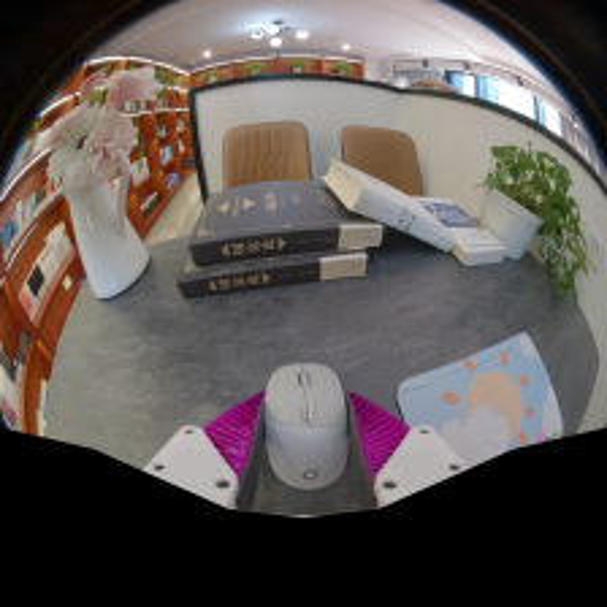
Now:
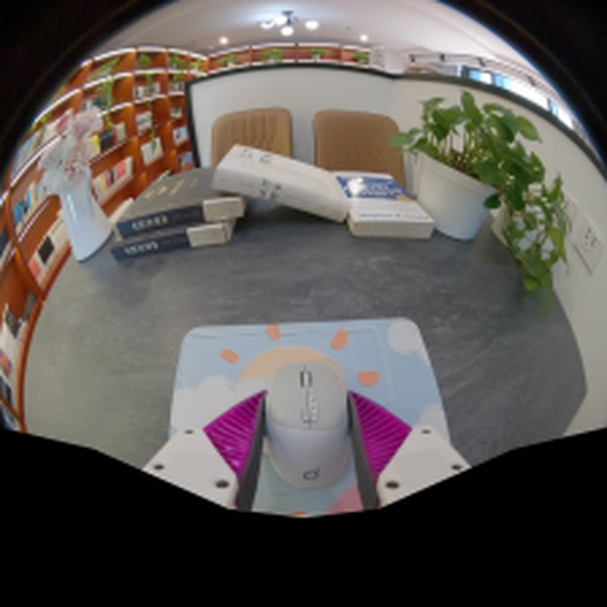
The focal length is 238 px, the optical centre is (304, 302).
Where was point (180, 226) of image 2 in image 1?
[304, 254]
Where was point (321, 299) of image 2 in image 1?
[479, 328]
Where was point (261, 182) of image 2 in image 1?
[402, 211]
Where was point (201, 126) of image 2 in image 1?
[208, 140]
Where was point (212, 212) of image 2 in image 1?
[349, 239]
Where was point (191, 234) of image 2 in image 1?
[324, 264]
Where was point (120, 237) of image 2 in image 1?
[192, 265]
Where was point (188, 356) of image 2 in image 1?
[413, 415]
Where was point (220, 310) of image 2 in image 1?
[414, 355]
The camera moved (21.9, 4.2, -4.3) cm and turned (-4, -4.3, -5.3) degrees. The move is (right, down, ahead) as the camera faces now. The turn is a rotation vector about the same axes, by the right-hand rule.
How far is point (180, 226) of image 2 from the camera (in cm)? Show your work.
Match in image 1: (304, 254)
Lens distortion: too large to triangulate
Depth ≈ 31.6 cm
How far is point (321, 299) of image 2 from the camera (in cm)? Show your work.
Match in image 1: (479, 328)
Lens distortion: too large to triangulate
Depth ≈ 26.8 cm
